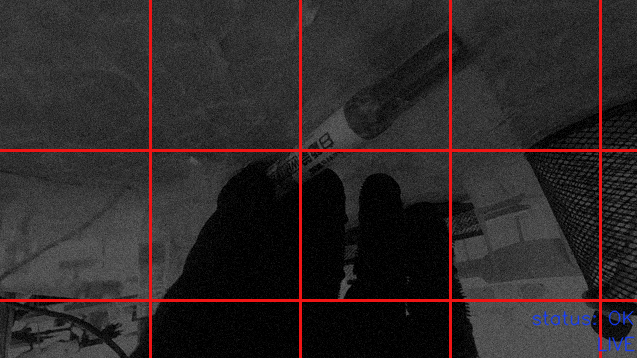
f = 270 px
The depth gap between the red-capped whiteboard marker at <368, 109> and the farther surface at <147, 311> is 576 millimetres.
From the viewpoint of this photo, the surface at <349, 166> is 138 millimetres away.
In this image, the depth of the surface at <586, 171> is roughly 153 millimetres.
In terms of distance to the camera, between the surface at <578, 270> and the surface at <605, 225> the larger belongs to the surface at <578, 270>.
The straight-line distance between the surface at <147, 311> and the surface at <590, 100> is 818 millimetres.
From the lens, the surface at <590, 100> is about 124 millimetres away.
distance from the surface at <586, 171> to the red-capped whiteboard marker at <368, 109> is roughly 164 millimetres
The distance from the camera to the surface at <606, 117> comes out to 138 millimetres.
